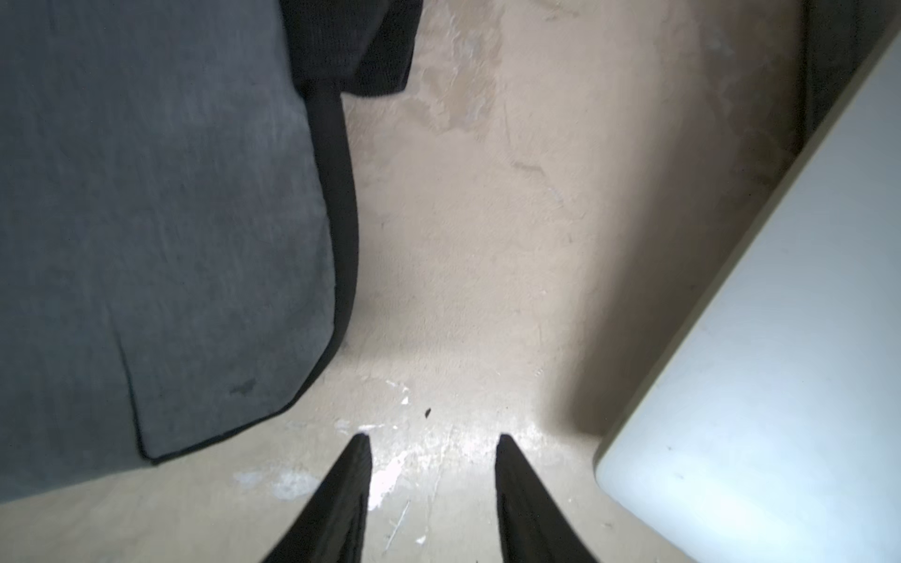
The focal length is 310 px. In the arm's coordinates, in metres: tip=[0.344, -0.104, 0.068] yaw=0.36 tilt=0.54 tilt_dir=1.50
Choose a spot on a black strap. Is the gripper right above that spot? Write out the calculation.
Black strap: pixel (335, 195)
Spot straight below the gripper: (412, 394)
Error right in the image ≈ -0.032 m
Error up in the image ≈ 0.080 m
Image right, in the arm's axes = (cos(yaw), sin(yaw)) = (cos(0.36), sin(0.36)) = (0.936, 0.352)
Image up, in the arm's axes = (-sin(yaw), cos(yaw)) = (-0.352, 0.936)
Move = error right × image right + error up × image up = -0.032 × (0.936, 0.352) + 0.080 × (-0.352, 0.936) = (-0.058, 0.064) m
New position = tip + move = (0.344, -0.104) + (-0.058, 0.064) = (0.286, -0.040) m
Length of the move = √((-0.058)² + 0.064²) = 0.086 m
Lined up (within 0.02 m)? 0.086 ≥ 0.02, so no
